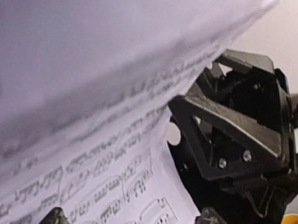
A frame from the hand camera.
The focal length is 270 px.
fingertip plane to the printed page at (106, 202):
5 cm
